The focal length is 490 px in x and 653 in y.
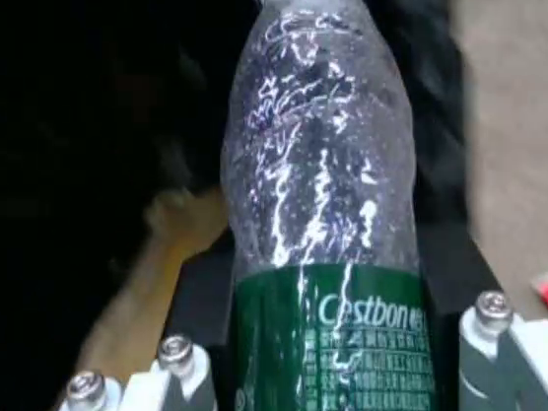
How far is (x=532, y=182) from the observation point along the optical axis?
20.69 inches

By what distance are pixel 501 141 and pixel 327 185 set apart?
0.547m

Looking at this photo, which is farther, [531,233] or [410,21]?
[531,233]

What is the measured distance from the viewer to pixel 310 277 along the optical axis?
0.090 m

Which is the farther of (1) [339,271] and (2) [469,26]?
(2) [469,26]

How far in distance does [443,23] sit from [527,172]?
1.403 ft

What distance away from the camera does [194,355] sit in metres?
0.089

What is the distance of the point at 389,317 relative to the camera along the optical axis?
0.089 m

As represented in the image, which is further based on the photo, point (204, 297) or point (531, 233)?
point (531, 233)

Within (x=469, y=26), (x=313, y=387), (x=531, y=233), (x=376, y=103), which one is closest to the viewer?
(x=313, y=387)

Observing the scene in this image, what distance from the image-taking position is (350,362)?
85mm

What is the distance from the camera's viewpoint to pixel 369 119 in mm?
104

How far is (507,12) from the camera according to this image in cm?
75.9

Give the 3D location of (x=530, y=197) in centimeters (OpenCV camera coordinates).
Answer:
(27.7, -0.7, 51.2)

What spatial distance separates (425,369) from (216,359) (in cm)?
3.9

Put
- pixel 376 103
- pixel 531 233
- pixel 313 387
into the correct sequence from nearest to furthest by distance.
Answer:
1. pixel 313 387
2. pixel 376 103
3. pixel 531 233

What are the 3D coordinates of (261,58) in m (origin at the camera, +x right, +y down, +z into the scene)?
(-0.003, -0.027, 0.115)

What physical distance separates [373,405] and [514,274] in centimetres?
42.9

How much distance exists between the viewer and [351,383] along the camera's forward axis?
0.084m

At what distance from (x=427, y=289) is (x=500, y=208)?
1.516 ft

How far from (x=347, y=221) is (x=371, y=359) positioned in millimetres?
20

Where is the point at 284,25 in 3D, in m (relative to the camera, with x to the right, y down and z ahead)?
(0.003, -0.033, 0.115)

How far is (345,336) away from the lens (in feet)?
0.283
